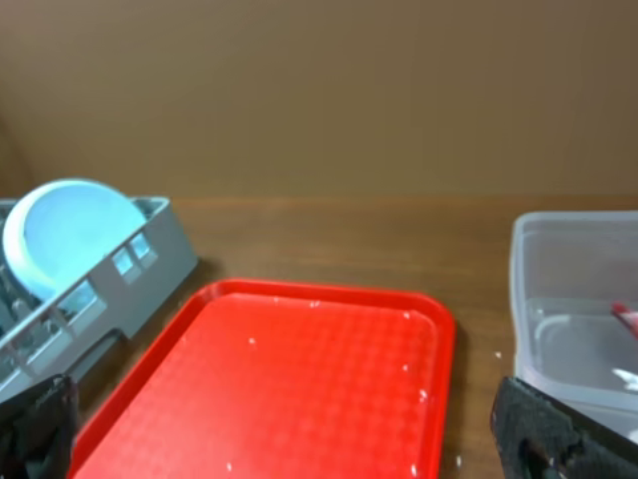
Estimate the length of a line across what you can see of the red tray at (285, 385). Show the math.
True size ≈ 30.6 cm
Opposite edges: (125, 379), (448, 379)
Size in pixels = 448 - 125 = 323 px
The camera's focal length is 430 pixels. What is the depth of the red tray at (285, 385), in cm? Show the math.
Depth = focal length * true size / size in pixels = 430 * 30.6 / 323 = 40.7 cm
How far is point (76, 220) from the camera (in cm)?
53.5
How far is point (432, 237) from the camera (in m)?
0.542
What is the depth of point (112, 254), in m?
0.488
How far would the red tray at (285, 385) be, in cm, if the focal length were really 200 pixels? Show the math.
Depth = focal length * true size / size in pixels = 200 * 30.6 / 323 = 18.9 cm
